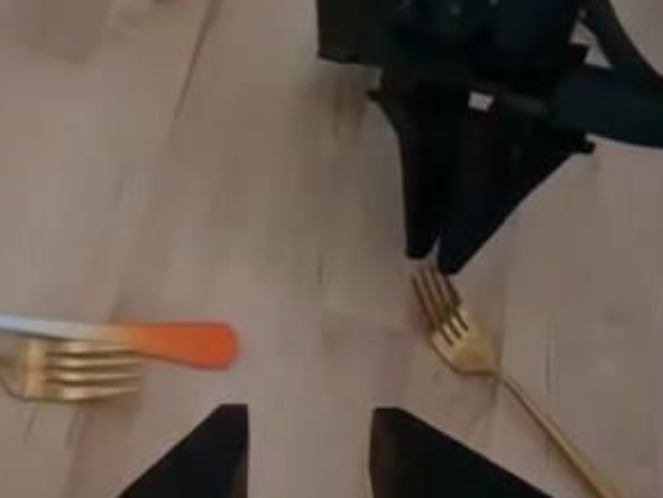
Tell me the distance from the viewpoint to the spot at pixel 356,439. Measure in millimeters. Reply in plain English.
The spot at pixel 356,439 sits 335 mm from the camera.
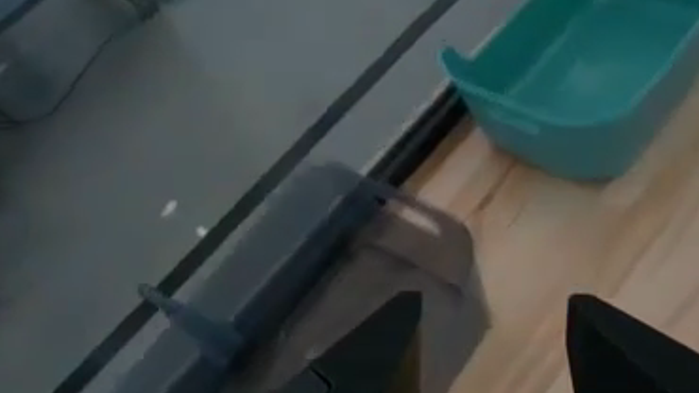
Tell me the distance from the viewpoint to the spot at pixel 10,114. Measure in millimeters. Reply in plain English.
The spot at pixel 10,114 sits 2539 mm from the camera.
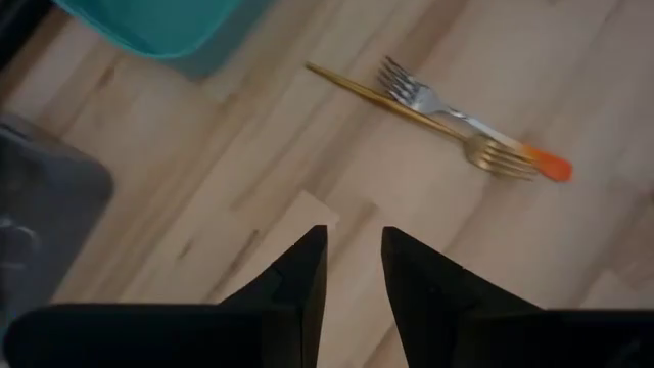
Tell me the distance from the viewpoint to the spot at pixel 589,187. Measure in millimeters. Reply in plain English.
The spot at pixel 589,187 sits 305 mm from the camera.
